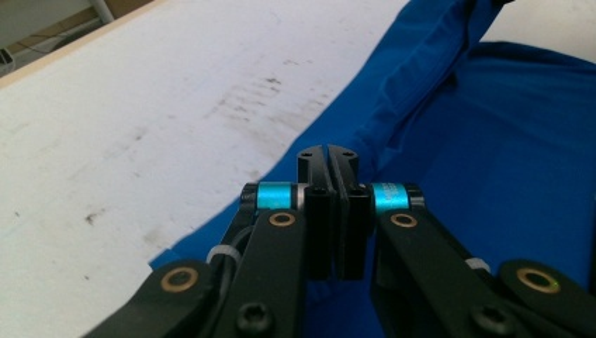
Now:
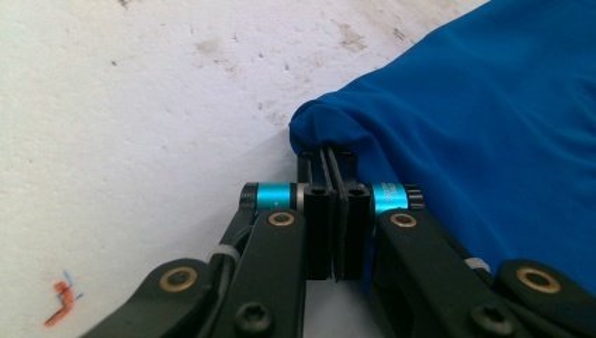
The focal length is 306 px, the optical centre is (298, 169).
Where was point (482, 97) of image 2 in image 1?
hidden
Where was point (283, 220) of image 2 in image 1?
on the gripper
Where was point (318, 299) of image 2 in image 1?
out of view
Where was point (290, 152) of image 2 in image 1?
hidden
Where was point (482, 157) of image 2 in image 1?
hidden
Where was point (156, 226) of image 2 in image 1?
out of view
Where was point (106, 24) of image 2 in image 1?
[79, 245]
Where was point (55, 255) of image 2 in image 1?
out of view
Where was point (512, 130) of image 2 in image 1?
hidden
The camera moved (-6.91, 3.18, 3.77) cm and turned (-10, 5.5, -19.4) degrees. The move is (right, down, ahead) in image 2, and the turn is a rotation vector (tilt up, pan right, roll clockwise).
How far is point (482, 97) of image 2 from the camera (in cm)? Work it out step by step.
Same point in image 1: hidden, so can't triangulate
Depth by eye ≈ 14.9 cm
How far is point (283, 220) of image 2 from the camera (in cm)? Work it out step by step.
Same point in image 1: it moves with the camera, so can't triangulate
Depth by eye ≈ 7.5 cm
